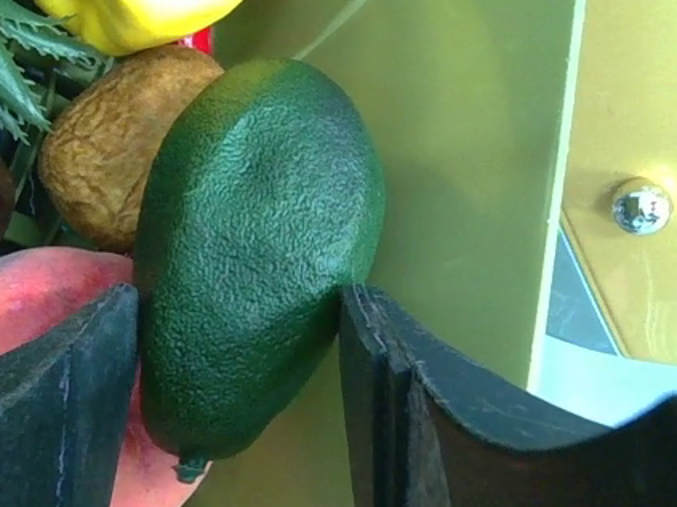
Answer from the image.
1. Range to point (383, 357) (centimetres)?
around 10.1 cm
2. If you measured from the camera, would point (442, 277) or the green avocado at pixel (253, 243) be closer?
the green avocado at pixel (253, 243)
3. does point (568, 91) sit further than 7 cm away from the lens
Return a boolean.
true
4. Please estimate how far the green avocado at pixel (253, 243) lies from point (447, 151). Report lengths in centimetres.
around 7.2 cm
